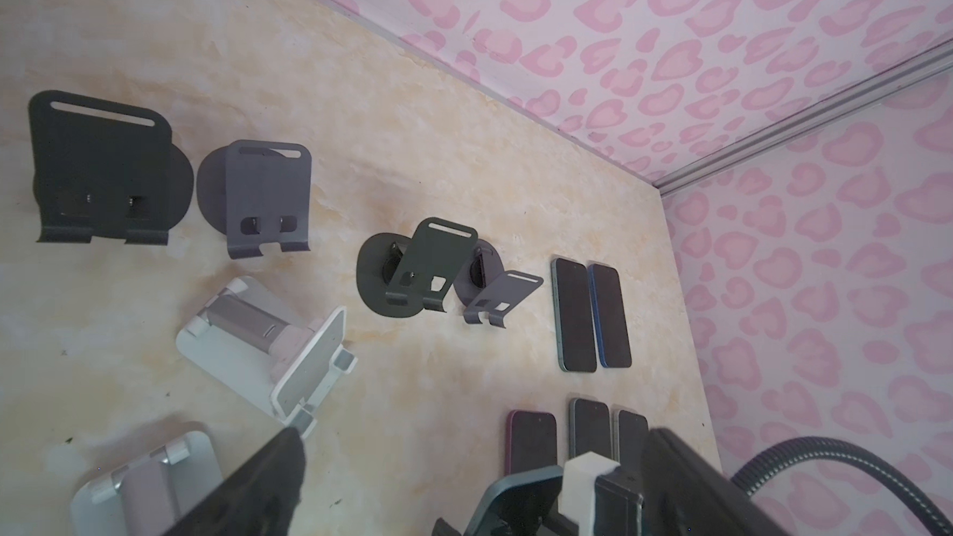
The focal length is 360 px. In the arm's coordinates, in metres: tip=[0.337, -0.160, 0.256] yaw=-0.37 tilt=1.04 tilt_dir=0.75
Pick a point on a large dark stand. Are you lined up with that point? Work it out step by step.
Large dark stand: at (101, 166)
Spot straight below the gripper: (273, 432)
Error right in the image ≈ -0.132 m
Error up in the image ≈ 0.138 m
Image right, in the arm's axes = (cos(yaw), sin(yaw)) = (cos(-0.37), sin(-0.37)) = (0.932, -0.362)
Image up, in the arm's axes = (-sin(yaw), cos(yaw)) = (0.362, 0.932)
Move = error right * image right + error up * image up = -0.132 * (0.932, -0.362) + 0.138 * (0.362, 0.932) = (-0.073, 0.176) m
New position = tip + move = (0.337, -0.160) + (-0.073, 0.176) = (0.264, 0.016) m
Length of the move = sqrt((-0.073)^2 + 0.176^2) = 0.191 m
Lined up (within 0.02 m)? 0.191 >= 0.02, so no
